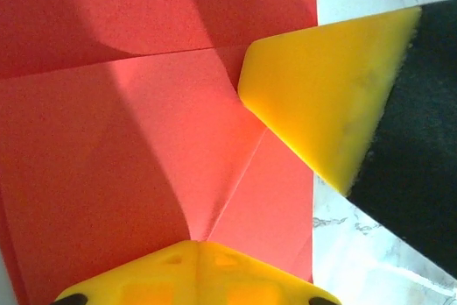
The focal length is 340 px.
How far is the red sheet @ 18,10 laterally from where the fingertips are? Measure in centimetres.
3.0 left
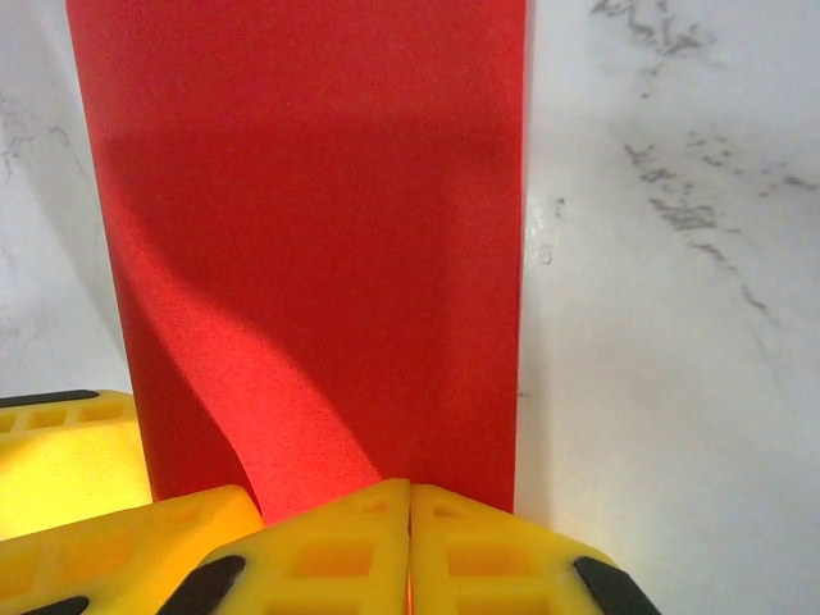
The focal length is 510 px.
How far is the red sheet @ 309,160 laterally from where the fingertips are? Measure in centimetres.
1.8 left
